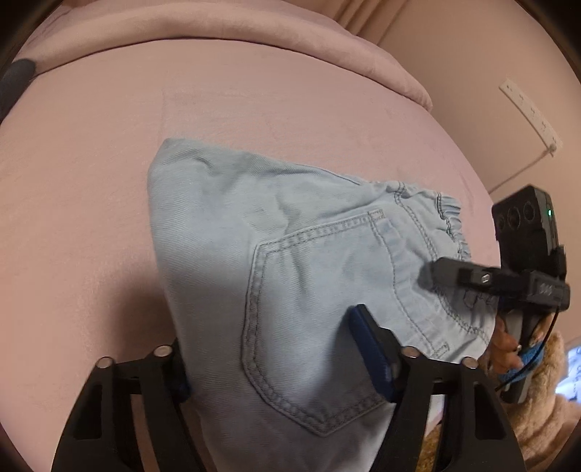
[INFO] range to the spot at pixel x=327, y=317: 12.3 centimetres
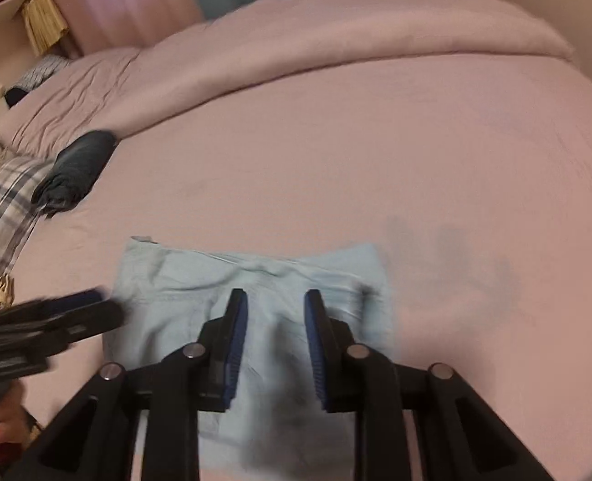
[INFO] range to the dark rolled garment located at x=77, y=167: 46.0 centimetres
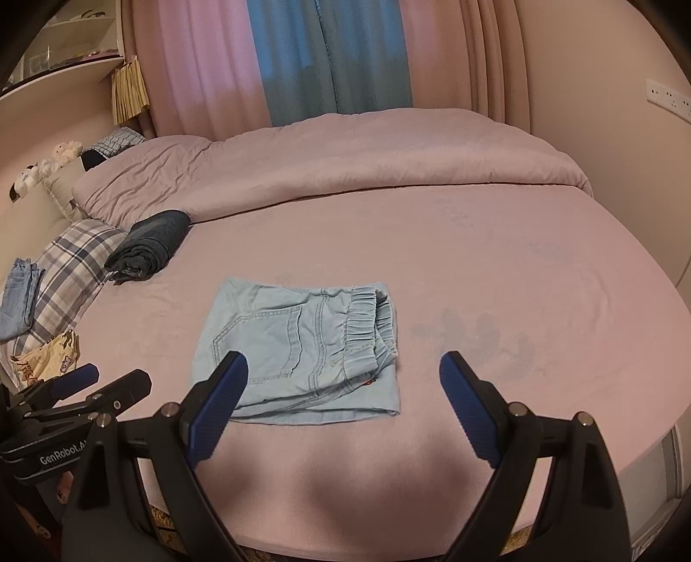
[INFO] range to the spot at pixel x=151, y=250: 49.9 centimetres
